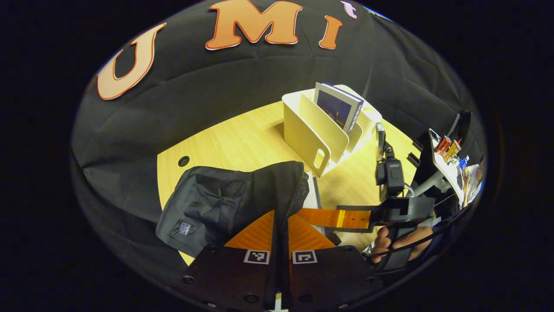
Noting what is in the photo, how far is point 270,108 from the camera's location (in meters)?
0.67

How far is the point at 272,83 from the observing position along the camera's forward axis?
560 mm

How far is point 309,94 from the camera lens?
43.9 cm

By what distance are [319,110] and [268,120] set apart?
0.896 ft

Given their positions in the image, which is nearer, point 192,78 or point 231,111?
point 192,78

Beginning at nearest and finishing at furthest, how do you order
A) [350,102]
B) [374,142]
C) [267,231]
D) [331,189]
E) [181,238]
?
[267,231] < [181,238] < [350,102] < [331,189] < [374,142]

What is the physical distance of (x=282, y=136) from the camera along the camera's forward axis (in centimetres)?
54.1

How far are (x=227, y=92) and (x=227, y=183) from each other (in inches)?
16.68

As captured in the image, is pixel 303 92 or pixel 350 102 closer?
pixel 350 102

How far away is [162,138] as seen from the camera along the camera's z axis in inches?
18.56

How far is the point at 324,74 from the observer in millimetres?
628

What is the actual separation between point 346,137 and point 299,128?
0.464 feet

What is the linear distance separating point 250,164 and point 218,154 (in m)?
0.14

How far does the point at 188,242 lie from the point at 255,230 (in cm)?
26.6

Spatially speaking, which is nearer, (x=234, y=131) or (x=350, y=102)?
(x=350, y=102)

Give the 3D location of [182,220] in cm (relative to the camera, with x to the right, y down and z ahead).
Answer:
(-23.2, 17.3, 25.6)

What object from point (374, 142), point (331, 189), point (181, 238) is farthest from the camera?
point (374, 142)

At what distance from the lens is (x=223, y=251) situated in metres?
0.06

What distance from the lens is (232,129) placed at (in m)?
0.58

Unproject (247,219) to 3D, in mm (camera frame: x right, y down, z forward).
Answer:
(-64, 152, 281)

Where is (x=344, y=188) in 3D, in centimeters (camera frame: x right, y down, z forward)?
(21.3, 10.2, 38.7)

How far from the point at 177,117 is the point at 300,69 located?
0.62 m

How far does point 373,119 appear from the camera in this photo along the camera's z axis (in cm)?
40.4
